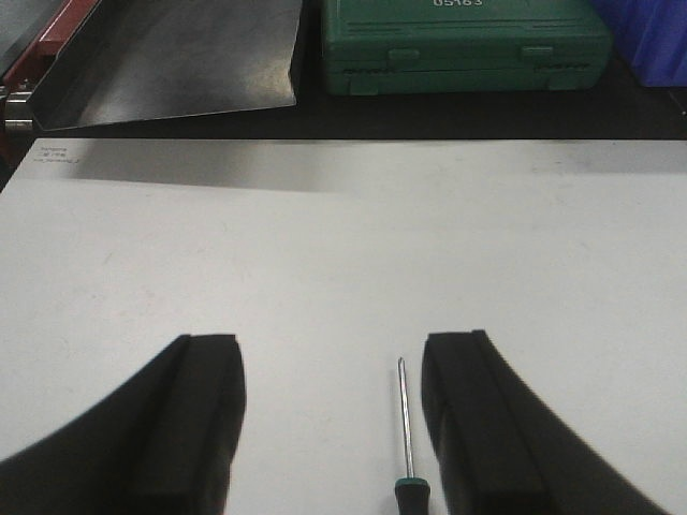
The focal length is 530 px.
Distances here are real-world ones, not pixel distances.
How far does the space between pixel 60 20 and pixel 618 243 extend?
83.9 cm

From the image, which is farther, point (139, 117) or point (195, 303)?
point (139, 117)

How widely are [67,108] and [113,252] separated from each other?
21.0 cm

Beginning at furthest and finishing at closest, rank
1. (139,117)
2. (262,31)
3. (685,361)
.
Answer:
(262,31)
(139,117)
(685,361)

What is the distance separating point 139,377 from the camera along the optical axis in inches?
3.76

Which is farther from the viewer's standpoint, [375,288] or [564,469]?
[375,288]

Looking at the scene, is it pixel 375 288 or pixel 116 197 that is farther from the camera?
pixel 116 197

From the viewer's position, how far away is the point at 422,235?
1.859ft

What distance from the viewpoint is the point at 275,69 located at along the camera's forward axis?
637 mm

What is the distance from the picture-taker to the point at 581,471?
72mm

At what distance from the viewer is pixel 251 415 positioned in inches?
17.10

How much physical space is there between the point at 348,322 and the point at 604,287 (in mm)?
252

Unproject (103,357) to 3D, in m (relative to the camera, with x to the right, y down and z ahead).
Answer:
(-0.202, 0.110, 0.473)

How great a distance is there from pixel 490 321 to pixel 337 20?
40.6cm

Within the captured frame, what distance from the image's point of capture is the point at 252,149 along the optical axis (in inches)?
26.38

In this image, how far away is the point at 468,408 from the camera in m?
0.09

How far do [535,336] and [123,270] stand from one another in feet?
1.32

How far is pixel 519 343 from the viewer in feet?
1.56

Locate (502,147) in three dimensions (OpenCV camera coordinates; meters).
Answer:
(0.215, -0.108, 0.665)

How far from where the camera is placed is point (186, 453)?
0.08 metres

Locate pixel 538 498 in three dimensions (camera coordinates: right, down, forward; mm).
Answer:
(26, 34, 68)

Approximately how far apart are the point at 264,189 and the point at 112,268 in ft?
0.61

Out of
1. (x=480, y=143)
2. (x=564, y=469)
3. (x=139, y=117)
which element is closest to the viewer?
(x=564, y=469)
